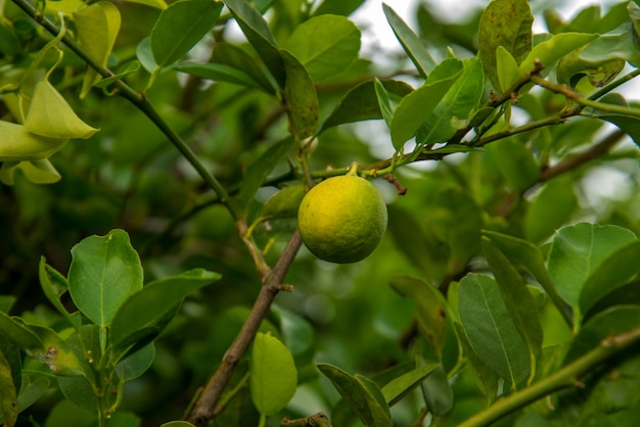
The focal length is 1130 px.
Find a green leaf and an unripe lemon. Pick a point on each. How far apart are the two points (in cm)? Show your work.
Green leaf: at (516, 299), depth ≈ 54.4 cm
Unripe lemon: at (343, 219), depth ≈ 58.4 cm
Offset in the image plane ≈ 9.1 cm
Depth offset = 58.4 - 54.4 = 4.0 cm
Total distance = sqrt(offset in the image plane^2 + depth offset^2) = sqrt(9.1^2 + 4.0^2) = 9.9 cm
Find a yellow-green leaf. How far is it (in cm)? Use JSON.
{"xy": [53, 115], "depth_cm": 58.8}
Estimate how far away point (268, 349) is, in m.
0.613
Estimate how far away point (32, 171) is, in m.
0.652
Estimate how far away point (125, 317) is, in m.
0.541
